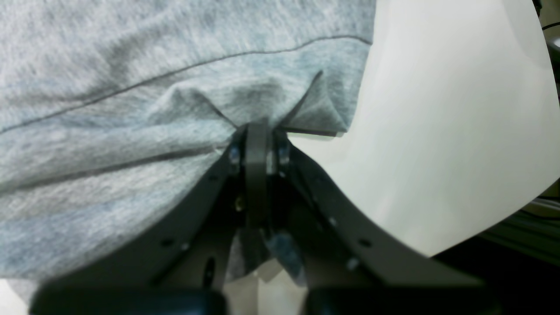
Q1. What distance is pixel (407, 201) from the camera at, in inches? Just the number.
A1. 5.2

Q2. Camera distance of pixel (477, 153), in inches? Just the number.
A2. 5.5

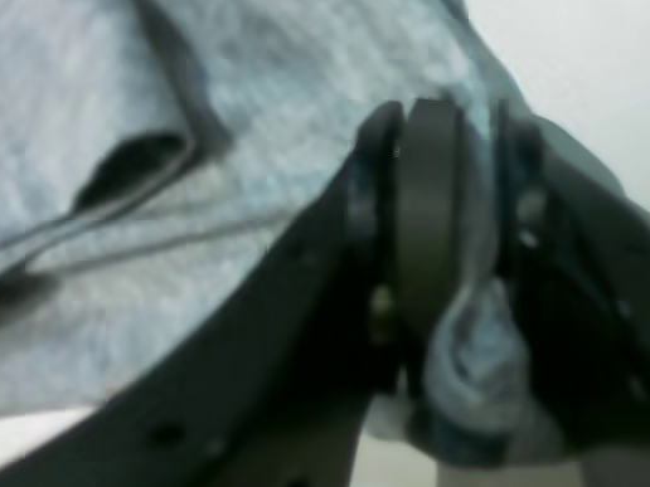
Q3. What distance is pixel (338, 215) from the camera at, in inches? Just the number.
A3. 3.7

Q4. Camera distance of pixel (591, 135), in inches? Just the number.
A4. 4.7

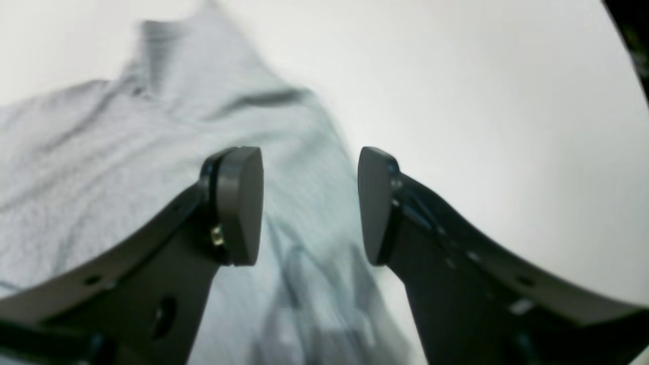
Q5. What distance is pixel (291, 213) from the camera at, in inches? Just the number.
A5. 10.2

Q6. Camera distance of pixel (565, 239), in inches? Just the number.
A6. 9.6

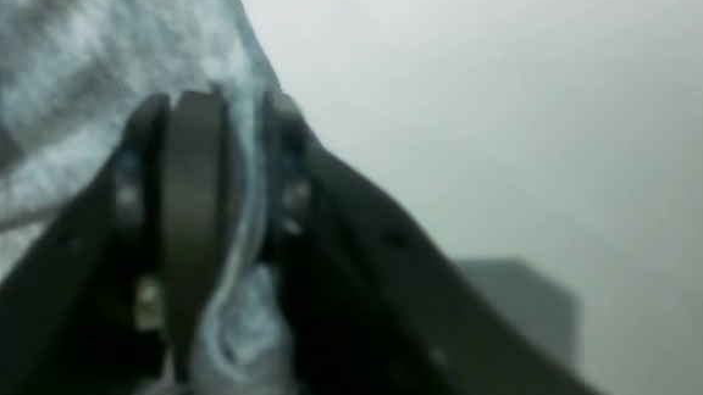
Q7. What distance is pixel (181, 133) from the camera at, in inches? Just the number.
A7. 3.7

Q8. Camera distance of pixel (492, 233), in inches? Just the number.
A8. 5.2

